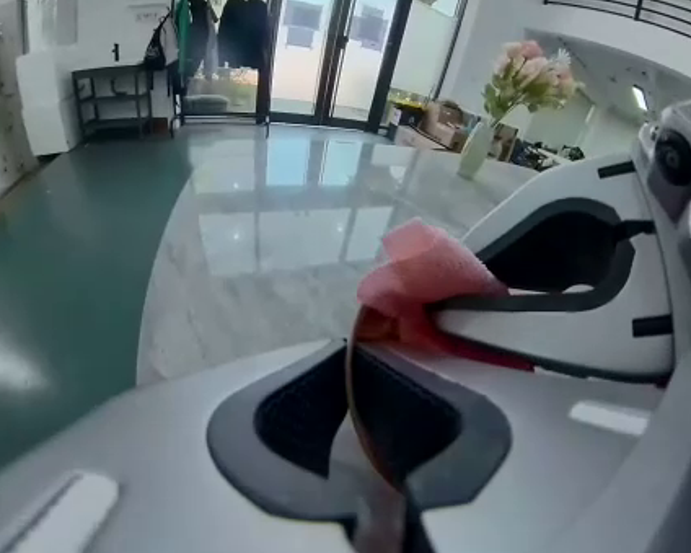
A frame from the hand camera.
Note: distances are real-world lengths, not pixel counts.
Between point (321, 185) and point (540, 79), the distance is 0.4 m.
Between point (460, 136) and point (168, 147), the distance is 3.2 m.
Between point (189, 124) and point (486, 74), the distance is 4.2 m.
